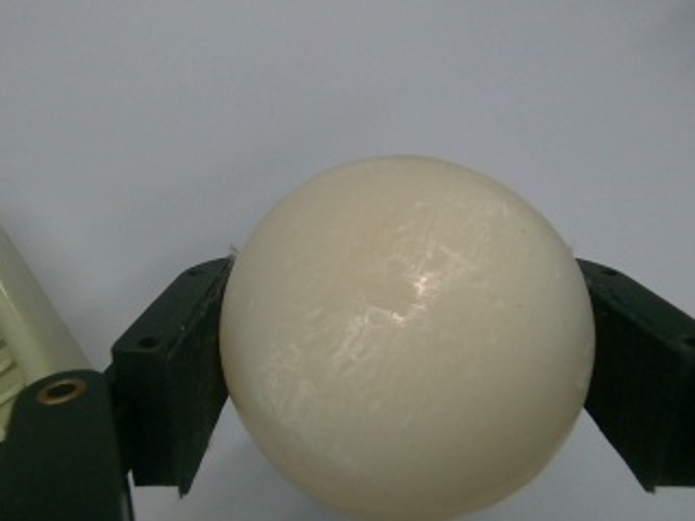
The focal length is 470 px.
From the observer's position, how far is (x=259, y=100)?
0.23m

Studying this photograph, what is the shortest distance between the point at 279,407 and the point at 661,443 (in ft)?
0.19

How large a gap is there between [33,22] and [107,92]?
0.08 m

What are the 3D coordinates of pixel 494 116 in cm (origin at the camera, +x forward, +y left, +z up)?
(23.4, -7.3, 7.2)

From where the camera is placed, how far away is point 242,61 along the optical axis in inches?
9.74

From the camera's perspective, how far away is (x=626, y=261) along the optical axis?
0.20 meters

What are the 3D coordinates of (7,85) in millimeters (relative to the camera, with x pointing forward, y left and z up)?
(233, 170, 87)

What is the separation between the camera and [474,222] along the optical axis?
75mm

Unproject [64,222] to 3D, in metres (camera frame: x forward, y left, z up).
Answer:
(0.195, 0.118, 0.016)

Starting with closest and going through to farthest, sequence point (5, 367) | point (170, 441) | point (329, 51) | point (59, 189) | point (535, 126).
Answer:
point (170, 441) < point (5, 367) < point (59, 189) < point (535, 126) < point (329, 51)

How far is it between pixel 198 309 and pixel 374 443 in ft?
0.12

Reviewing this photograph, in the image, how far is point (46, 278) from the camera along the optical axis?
0.18 m

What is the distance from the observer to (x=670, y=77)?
254 millimetres

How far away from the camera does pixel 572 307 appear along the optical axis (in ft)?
0.24

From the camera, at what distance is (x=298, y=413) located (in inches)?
2.67

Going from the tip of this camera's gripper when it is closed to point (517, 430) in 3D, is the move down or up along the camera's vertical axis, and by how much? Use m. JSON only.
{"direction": "down", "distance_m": 0.017}

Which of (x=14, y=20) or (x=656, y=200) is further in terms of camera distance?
(x=14, y=20)

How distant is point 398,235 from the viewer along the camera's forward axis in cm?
7.4

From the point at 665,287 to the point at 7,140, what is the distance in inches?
11.59

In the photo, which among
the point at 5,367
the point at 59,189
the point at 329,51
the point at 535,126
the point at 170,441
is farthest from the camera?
the point at 329,51

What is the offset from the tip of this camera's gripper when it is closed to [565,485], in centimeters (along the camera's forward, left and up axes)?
(3.8, -6.1, -6.5)

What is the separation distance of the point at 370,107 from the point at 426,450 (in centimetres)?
19.8

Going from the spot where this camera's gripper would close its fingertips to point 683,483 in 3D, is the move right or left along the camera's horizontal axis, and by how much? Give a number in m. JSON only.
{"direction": "right", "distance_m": 0.042}

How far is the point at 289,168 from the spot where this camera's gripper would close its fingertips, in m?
0.12

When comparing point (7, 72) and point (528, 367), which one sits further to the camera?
point (7, 72)

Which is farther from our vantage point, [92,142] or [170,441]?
[92,142]

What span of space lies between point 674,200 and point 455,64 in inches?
4.96
